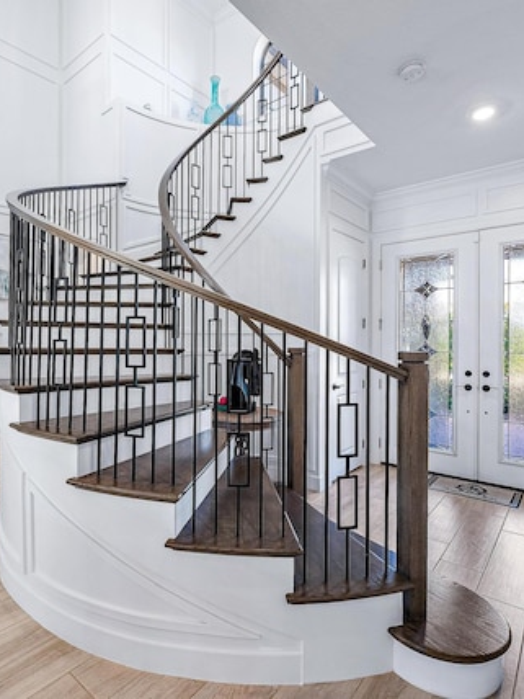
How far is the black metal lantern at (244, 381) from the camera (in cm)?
250.2
